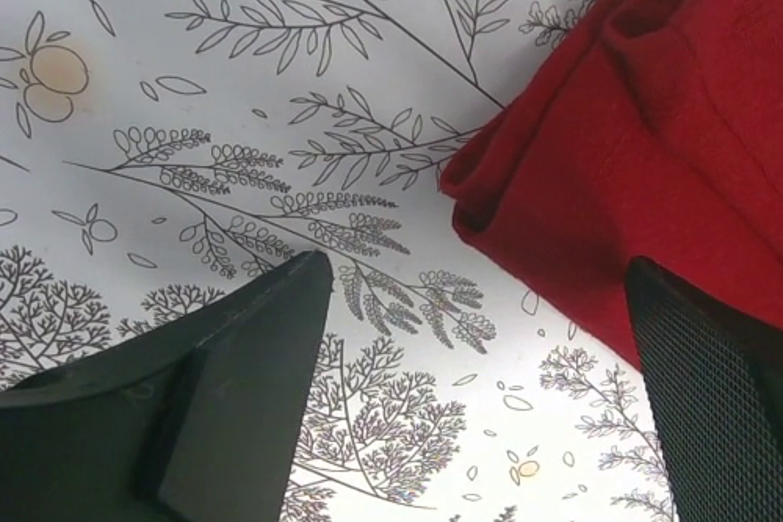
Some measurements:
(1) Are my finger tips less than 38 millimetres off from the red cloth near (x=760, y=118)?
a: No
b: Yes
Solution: a
